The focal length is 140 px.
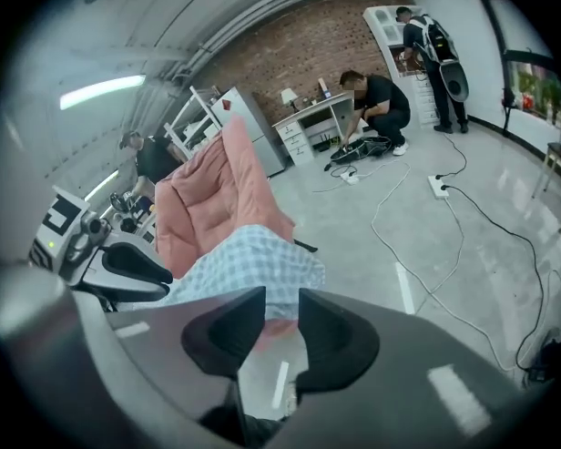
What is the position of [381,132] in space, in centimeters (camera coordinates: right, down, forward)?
(100.1, -91.8, 101.6)

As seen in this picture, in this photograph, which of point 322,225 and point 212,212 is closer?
point 212,212

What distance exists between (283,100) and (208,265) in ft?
7.281

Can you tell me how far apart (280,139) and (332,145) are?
95.6cm

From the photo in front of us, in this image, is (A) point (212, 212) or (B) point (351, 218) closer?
(A) point (212, 212)

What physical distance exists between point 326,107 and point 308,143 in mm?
593

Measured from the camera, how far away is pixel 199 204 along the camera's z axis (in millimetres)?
642

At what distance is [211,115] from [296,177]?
1.653m

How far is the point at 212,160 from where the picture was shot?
21.87 inches

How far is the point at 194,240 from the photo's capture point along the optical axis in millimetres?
636

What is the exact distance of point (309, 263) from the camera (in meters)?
0.267

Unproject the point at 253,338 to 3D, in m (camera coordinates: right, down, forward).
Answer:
(-0.021, 0.087, 0.087)

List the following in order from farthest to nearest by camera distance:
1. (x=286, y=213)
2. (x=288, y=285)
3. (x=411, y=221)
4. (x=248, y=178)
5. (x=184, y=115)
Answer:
(x=184, y=115)
(x=286, y=213)
(x=411, y=221)
(x=248, y=178)
(x=288, y=285)

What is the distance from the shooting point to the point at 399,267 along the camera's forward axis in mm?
530

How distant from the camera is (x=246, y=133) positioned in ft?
1.443

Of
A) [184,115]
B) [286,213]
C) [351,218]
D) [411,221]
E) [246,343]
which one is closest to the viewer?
[246,343]

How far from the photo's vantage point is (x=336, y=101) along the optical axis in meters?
1.357

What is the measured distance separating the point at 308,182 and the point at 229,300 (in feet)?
5.314

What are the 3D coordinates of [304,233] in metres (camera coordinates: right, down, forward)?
(0.186, 0.071, 1.043)

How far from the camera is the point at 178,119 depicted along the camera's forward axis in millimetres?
1734

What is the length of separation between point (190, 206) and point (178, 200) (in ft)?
0.279

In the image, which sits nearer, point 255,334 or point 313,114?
point 255,334

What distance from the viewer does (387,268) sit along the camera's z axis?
1.851 feet
